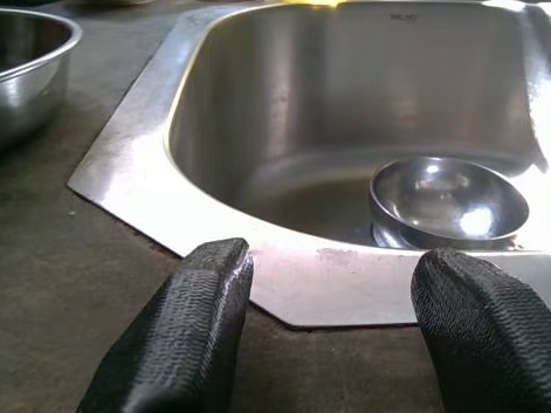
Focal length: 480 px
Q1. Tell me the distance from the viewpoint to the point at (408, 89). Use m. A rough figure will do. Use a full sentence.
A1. The camera is separated from the point at (408, 89) by 0.55 m.

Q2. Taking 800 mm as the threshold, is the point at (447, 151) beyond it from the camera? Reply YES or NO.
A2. NO

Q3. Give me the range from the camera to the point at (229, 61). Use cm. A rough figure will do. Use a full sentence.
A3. From the viewpoint of this photo, the point at (229, 61) is 43 cm away.

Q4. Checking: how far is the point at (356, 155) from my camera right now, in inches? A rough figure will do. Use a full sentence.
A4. The camera is separated from the point at (356, 155) by 22 in.

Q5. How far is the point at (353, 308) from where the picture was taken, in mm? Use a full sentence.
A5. In camera coordinates, the point at (353, 308) has a depth of 108 mm.

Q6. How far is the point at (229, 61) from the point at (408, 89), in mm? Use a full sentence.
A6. Going straight from the point at (229, 61) to the point at (408, 89) covers 231 mm.

